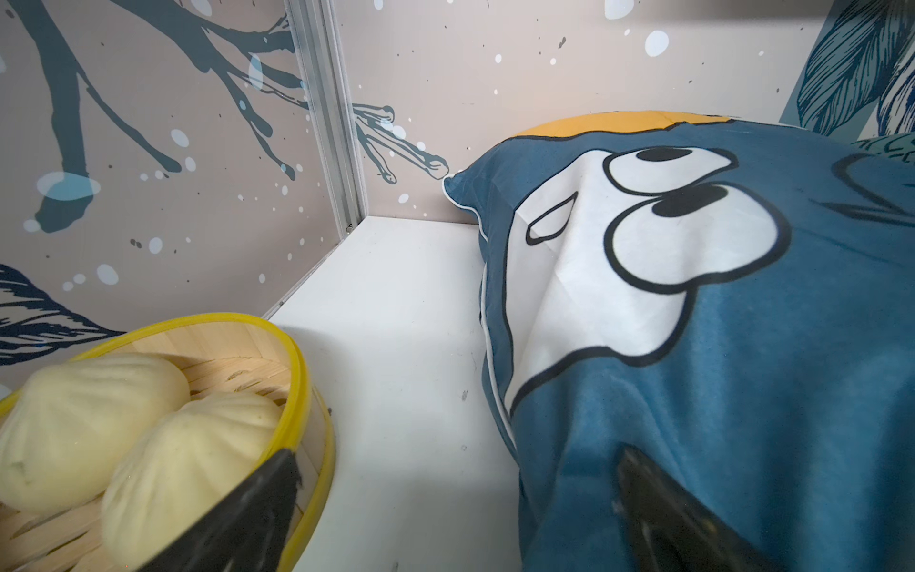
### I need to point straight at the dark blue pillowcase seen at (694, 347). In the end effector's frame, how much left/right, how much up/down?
To center the dark blue pillowcase seen at (694, 347) on the tool axis, the gripper moves 7.1 centimetres to the right and 2.9 centimetres up.

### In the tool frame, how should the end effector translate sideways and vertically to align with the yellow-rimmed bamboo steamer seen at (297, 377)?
Shift 8.9 centimetres to the left and 3.8 centimetres down.

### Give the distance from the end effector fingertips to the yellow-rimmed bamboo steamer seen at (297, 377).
Estimated at 12.2 centimetres.

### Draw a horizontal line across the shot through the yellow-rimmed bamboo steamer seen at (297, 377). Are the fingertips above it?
No.

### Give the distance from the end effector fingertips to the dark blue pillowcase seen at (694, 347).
Estimated at 7.8 centimetres.

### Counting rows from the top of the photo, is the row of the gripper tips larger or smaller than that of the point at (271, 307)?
The row number is larger for the gripper tips.

